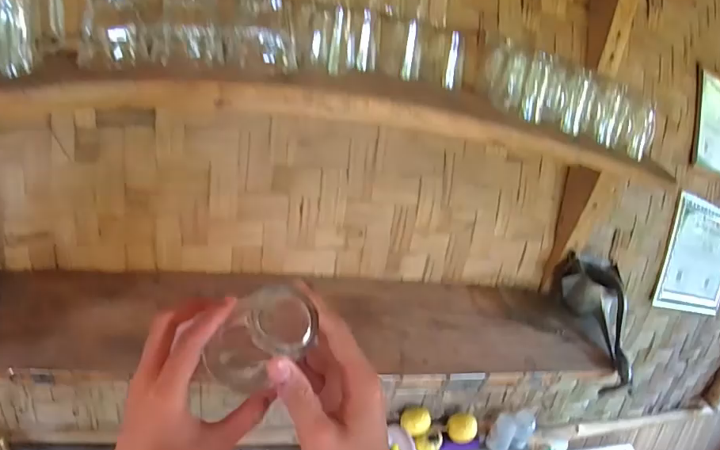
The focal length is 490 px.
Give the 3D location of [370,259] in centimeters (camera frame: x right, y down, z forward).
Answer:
(1.5, 5.0, 72.9)

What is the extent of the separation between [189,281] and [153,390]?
36.4 cm

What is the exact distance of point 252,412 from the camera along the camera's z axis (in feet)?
1.04

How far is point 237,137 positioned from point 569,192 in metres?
0.54

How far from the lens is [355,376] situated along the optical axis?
319 millimetres

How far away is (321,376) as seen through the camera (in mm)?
366

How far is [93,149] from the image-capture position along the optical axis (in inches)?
21.99

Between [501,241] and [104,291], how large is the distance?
23.87 inches

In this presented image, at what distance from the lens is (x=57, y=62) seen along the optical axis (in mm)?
439

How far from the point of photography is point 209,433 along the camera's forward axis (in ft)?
0.97

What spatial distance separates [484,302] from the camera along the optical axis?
0.75 metres

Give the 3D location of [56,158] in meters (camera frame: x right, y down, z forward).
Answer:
(-0.381, -0.104, 0.541)

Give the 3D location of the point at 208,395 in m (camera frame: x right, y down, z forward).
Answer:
(-0.122, 0.139, 0.367)

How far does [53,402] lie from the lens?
648 mm

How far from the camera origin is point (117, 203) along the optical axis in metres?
0.59
